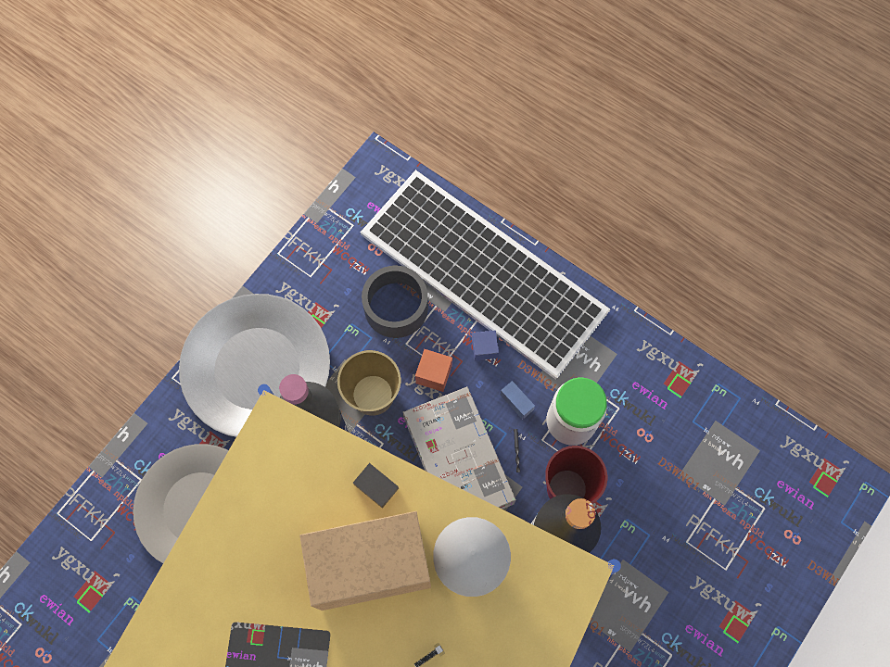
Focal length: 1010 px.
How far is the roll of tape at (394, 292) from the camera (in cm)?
145.1
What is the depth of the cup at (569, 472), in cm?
139.7
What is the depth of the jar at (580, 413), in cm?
127.7
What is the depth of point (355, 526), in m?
0.82
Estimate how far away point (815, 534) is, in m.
1.36
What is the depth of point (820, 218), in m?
2.29
